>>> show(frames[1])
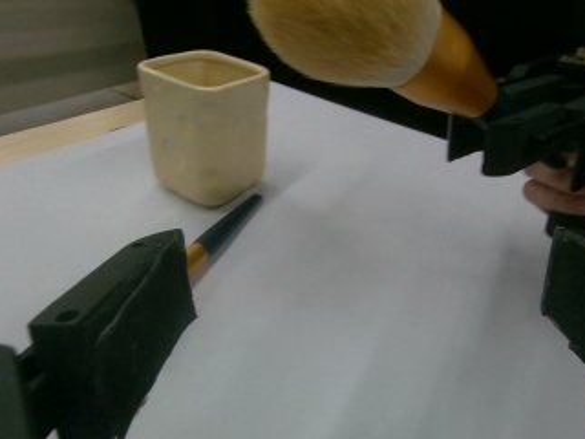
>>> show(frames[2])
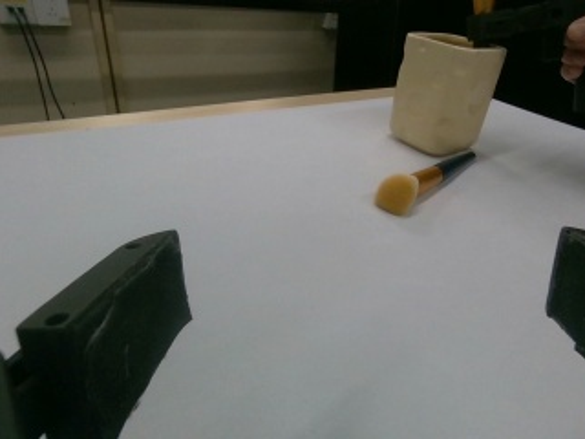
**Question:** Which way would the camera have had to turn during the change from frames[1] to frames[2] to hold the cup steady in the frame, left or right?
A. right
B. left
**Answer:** A. right

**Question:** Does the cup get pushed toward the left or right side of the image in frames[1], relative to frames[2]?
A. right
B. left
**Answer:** B. left

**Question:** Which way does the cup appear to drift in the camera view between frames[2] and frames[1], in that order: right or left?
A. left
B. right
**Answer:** A. left

